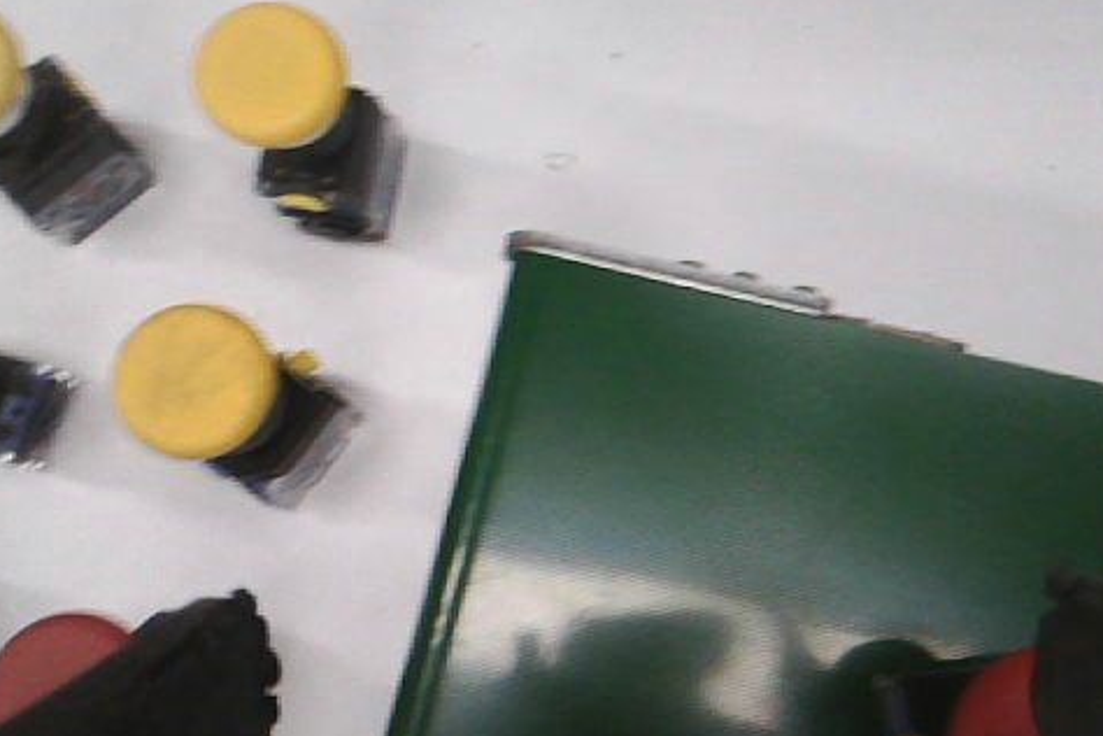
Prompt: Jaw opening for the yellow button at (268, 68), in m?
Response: It measures about 0.036 meters.

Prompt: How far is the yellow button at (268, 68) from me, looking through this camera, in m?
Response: Maybe 0.284 meters.

